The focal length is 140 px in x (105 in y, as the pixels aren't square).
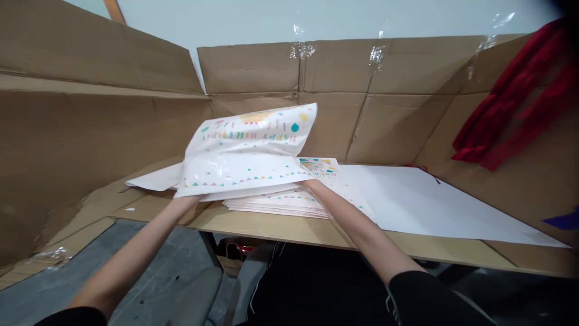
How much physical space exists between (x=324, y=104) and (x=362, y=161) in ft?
1.500

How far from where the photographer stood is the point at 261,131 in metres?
0.447

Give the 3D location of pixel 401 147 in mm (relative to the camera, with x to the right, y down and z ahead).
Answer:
(602, -99, 725)

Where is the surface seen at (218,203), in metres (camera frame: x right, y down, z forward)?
(-0.199, 0.167, 0.433)

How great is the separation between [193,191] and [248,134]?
0.836 ft

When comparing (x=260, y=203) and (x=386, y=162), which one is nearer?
(x=260, y=203)

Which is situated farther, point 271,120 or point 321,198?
point 271,120

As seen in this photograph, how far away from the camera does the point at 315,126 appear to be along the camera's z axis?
0.751 meters

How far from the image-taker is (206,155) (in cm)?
40.8

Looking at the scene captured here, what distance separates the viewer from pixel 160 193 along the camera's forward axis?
0.485 metres

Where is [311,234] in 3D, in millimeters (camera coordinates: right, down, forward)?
(66, 227, 336)

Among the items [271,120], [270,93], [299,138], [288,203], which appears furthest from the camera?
[270,93]

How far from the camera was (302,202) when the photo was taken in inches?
15.78

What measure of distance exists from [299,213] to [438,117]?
0.834 metres

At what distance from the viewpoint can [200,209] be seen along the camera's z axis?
0.408 meters

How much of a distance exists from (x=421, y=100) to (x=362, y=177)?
0.509 metres

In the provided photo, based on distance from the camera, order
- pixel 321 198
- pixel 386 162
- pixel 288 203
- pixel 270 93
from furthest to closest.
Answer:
pixel 386 162, pixel 270 93, pixel 288 203, pixel 321 198

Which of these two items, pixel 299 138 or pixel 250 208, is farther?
pixel 299 138

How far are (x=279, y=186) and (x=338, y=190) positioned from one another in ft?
0.686

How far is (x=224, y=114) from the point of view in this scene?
747mm

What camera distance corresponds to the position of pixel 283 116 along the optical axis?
0.449 meters

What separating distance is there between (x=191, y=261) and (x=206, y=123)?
3.697 feet

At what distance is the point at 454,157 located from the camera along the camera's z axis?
526 millimetres
